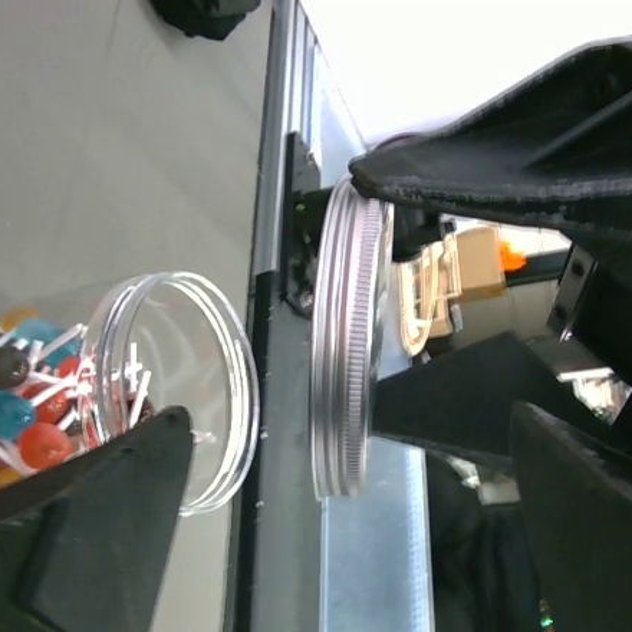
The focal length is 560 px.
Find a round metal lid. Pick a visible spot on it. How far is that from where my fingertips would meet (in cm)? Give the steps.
Where the fingertips would meet: pixel (348, 418), depth ≈ 14.9 cm
Round metal lid: pixel (355, 252), depth ≈ 11.8 cm
Ahead = object depth − fingertip depth = 11.8 − 14.9 = -3.1 cm
Right of the fingertips ≈ 0.1 cm
Down from the fingertips ≈ -3.9 cm
Distance = √(ahead² + right² + down²) = √((-3.1)² + 0.1² + (-3.9)²) = 5.0 cm
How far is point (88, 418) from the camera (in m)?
0.157
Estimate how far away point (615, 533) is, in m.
0.090
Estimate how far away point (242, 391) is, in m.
0.209
